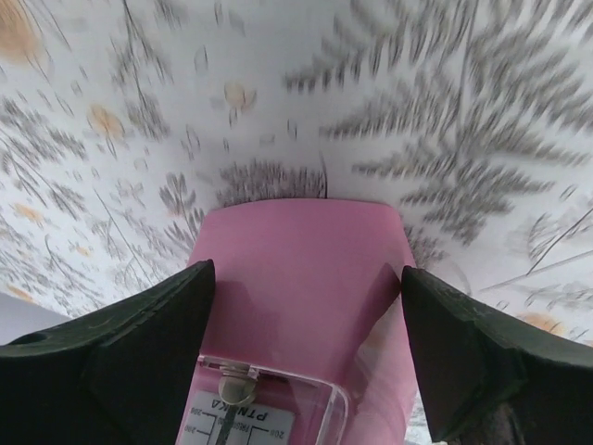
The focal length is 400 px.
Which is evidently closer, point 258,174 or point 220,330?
point 220,330

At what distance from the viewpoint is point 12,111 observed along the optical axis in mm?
181

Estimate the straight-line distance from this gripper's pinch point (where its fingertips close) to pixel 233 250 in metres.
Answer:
0.031

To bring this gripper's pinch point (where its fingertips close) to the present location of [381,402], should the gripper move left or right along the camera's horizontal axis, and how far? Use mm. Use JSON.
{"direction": "right", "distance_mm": 25}

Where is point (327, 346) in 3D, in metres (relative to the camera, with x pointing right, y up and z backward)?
(0.010, -0.039, -0.124)

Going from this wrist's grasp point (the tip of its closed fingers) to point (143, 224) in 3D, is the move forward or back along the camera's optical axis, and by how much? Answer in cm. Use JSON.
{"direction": "forward", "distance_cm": 7.3}

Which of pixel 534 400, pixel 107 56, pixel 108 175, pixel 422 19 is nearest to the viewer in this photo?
pixel 534 400

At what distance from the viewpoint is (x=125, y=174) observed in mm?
190

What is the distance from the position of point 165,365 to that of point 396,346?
80mm

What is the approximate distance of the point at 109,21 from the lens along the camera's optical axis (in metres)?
0.125

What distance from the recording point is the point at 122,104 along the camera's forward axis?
152 mm

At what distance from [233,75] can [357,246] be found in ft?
0.228

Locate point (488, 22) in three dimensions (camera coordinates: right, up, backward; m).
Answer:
(0.044, 0.046, -0.089)

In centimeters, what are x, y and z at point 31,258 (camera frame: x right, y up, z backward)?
(-21.9, -3.0, -33.6)

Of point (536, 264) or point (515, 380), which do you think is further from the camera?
point (536, 264)

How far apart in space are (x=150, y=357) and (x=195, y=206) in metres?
0.102

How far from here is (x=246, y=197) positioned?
17.2cm

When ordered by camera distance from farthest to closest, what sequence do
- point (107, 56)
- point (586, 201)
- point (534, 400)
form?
1. point (107, 56)
2. point (586, 201)
3. point (534, 400)

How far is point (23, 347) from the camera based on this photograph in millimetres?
70

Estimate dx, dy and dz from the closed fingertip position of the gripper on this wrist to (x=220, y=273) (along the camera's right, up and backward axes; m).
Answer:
(-0.033, 0.001, -0.003)

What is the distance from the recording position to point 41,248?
0.308 meters

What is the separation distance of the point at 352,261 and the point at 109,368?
8.3 cm

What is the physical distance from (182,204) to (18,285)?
13.09 inches

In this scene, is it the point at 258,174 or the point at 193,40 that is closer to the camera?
the point at 193,40

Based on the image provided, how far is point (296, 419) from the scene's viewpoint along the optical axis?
0.397 feet

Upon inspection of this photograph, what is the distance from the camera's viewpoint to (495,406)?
73 mm

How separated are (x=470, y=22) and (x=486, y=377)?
78 mm
